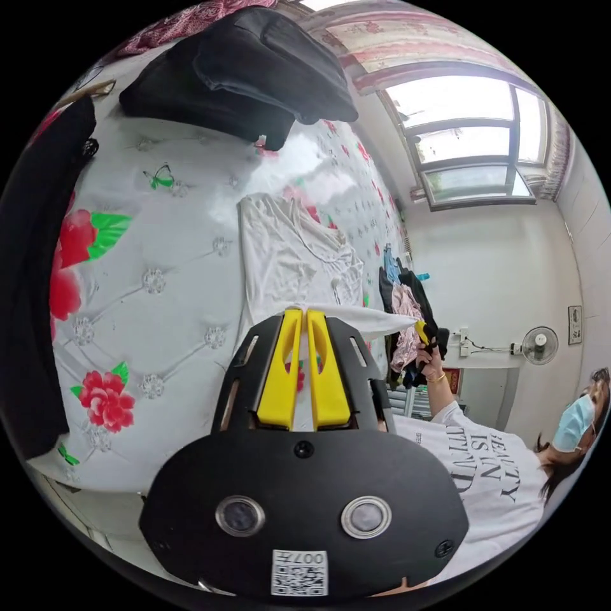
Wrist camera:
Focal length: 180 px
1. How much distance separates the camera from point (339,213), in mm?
649 mm.
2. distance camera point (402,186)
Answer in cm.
187.7 cm.
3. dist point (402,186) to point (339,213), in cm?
211.6 cm.
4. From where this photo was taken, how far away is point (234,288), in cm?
30.6 cm.
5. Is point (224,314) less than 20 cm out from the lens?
No.
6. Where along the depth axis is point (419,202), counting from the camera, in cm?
189.4 cm.
